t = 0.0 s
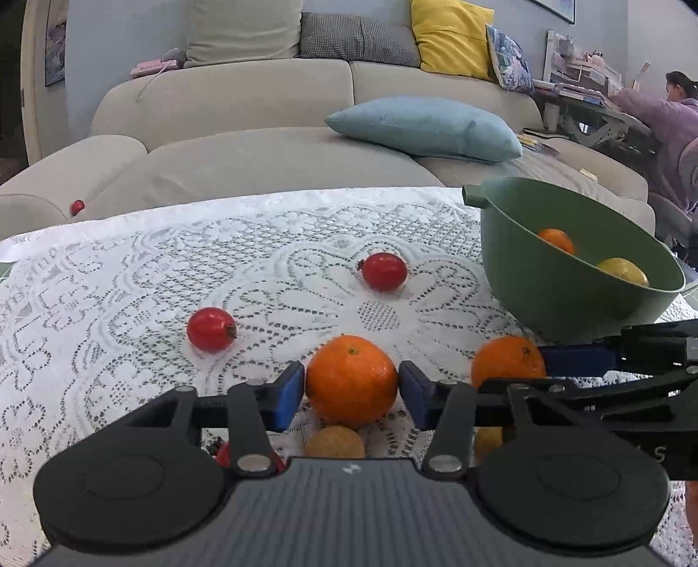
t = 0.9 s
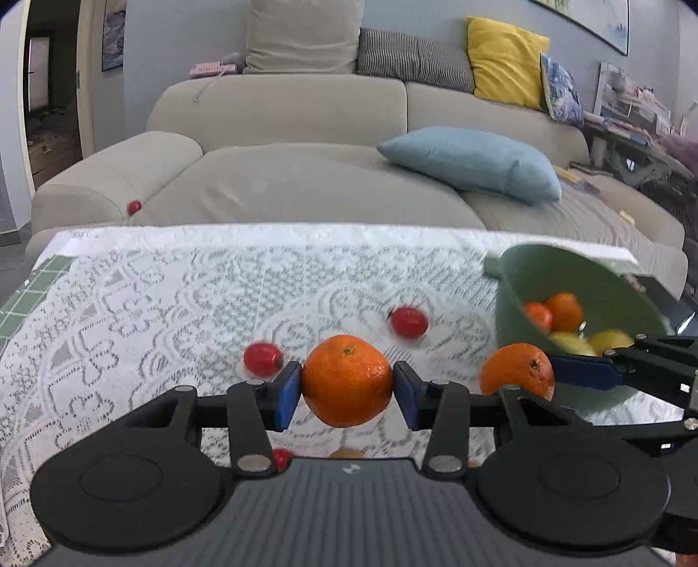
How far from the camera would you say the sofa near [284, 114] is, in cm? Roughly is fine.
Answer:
approximately 102 cm
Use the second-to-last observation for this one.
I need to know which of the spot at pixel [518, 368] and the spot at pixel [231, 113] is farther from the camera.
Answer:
the spot at pixel [231, 113]
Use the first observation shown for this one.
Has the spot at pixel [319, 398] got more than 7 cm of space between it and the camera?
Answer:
yes
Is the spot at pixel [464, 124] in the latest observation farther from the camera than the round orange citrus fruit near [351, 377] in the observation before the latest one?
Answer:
yes
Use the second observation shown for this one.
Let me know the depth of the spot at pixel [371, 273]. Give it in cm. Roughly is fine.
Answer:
approximately 39 cm
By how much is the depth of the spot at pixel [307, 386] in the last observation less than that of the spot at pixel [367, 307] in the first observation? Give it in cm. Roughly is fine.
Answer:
10 cm
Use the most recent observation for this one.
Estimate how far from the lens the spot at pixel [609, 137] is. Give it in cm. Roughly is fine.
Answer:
approximately 111 cm
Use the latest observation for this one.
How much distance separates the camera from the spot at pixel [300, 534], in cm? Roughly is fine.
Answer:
approximately 4 cm
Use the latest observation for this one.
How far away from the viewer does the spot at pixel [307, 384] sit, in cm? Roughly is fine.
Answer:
approximately 14 cm
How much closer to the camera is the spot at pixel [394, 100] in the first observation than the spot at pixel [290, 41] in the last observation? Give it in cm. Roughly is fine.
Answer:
24 cm
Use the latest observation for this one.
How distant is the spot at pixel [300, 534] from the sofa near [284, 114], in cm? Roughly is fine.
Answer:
approximately 120 cm
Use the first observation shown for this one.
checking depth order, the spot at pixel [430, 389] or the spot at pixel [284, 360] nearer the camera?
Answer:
the spot at pixel [430, 389]
